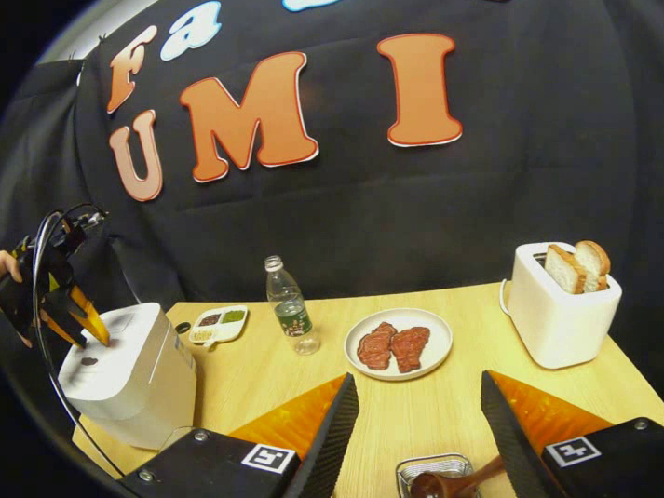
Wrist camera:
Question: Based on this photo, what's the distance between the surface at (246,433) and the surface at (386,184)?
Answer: 23.8 inches.

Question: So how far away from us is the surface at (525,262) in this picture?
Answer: 16.5 inches.

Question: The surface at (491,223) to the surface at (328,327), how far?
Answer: 18.1 inches.

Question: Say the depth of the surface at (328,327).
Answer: 25.4 inches.

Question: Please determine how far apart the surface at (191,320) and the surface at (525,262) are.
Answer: 33.6 inches.

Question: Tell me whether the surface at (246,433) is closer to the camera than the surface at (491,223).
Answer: Yes.

